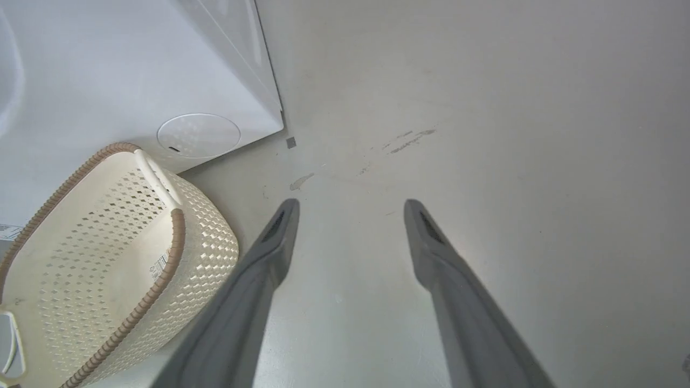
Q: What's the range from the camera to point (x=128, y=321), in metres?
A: Point (x=128, y=321) sits about 0.298 m away.
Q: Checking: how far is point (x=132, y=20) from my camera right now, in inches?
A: Point (x=132, y=20) sits about 10.0 in away.
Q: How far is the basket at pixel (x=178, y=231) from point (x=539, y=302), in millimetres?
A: Best guess: 472 mm.
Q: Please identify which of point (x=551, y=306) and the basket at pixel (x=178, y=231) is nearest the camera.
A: The basket at pixel (x=178, y=231) is nearer.
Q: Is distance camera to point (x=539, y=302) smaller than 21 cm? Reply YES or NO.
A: NO
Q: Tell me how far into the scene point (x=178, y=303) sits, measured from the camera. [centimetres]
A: It's about 35.7 cm away.
